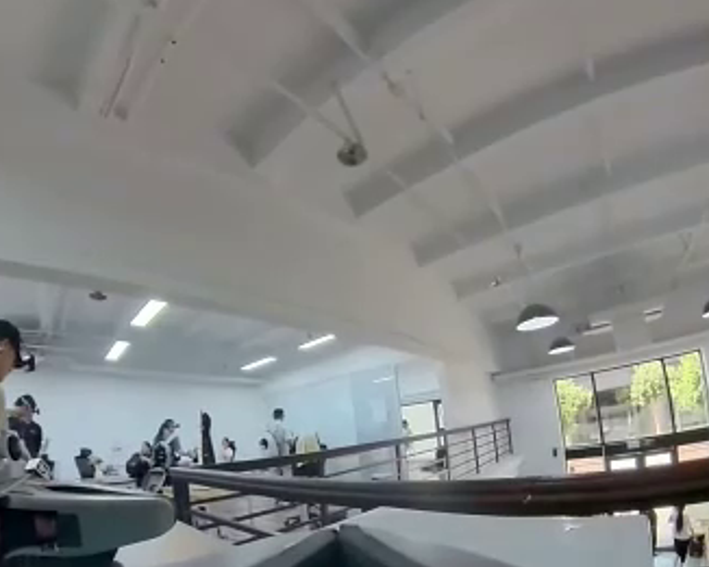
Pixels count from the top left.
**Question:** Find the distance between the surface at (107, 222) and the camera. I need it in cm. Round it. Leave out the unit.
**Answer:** 195

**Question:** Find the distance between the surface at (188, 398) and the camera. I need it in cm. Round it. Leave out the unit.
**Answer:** 470

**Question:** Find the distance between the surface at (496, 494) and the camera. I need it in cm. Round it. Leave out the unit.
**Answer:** 57

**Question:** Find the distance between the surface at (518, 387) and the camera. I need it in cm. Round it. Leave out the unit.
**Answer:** 531

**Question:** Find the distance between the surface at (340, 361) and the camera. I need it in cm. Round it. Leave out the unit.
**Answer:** 519

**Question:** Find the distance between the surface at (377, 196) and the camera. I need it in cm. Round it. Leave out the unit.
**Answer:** 379

